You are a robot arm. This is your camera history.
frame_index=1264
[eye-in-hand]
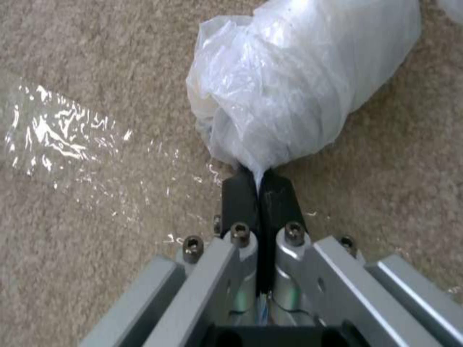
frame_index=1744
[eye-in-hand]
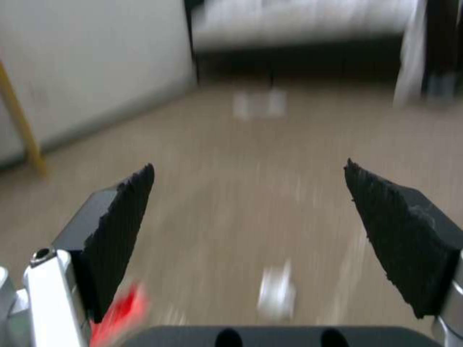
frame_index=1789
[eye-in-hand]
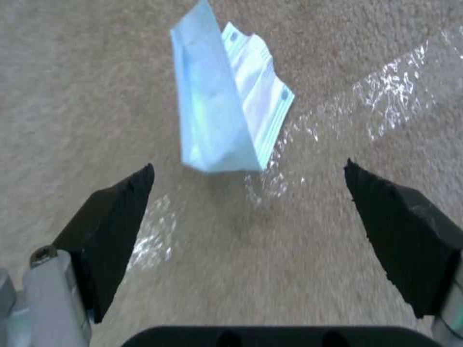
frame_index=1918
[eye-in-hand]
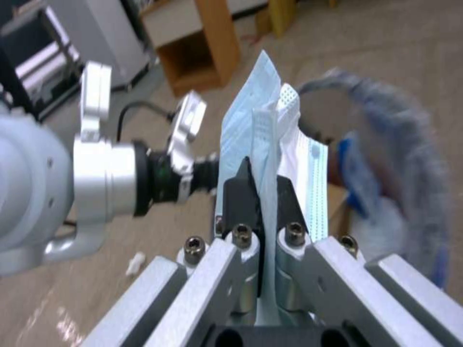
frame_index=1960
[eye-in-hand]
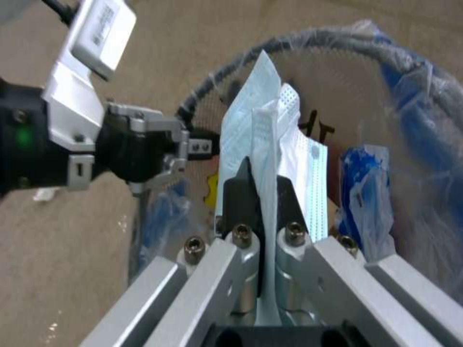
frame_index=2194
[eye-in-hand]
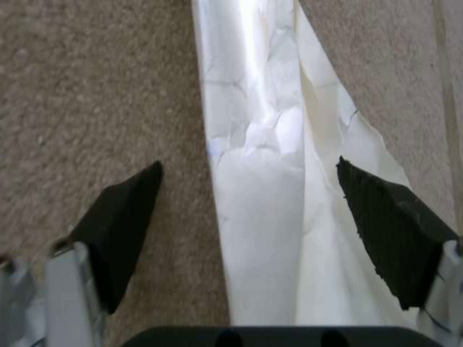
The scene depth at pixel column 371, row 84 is 8.3 inches.
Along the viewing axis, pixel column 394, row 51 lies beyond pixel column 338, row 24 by 1.6 inches.
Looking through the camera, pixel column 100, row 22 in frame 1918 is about 76.0 inches away.
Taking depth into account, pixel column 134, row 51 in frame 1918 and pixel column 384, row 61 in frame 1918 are 78.5 inches apart.
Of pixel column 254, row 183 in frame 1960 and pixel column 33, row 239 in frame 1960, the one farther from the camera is pixel column 33, row 239 in frame 1960.
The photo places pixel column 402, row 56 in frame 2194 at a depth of 9.7 inches.
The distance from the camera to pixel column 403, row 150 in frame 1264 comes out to 6.2 inches.
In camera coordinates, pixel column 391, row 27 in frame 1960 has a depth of 34.0 inches.
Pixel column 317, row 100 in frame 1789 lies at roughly 7.6 inches from the camera.
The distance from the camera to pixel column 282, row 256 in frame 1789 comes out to 7.5 inches.
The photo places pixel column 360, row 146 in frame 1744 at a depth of 33.5 inches.
